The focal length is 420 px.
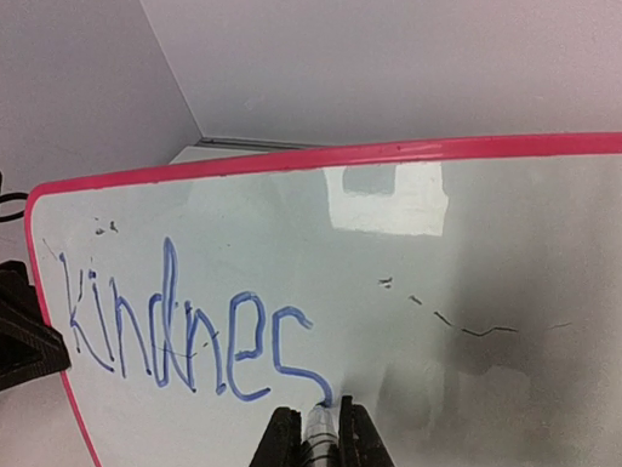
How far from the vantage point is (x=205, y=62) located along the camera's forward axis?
0.661m

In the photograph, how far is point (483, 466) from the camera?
12.4 cm

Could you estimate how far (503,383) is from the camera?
0.117 m

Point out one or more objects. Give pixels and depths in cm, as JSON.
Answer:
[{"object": "marker", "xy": [323, 448], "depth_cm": 7.4}]

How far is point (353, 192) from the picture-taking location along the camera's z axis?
0.404 ft

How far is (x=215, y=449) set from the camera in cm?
17.0

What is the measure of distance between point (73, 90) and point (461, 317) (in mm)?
672

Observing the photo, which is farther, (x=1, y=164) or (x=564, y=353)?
(x=1, y=164)

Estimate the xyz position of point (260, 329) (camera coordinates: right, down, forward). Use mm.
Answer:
(-18, 34, 145)

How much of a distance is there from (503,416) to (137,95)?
0.737 meters

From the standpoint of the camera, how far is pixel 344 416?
0.085 metres

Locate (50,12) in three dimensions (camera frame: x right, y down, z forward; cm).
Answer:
(-40.6, -33.5, 49.6)

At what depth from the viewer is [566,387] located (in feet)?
0.358

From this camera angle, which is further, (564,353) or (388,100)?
(388,100)

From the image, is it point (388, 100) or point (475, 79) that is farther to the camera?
point (388, 100)

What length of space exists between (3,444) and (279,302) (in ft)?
1.685

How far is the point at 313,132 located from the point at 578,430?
603 mm

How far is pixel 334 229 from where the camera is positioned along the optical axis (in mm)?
128
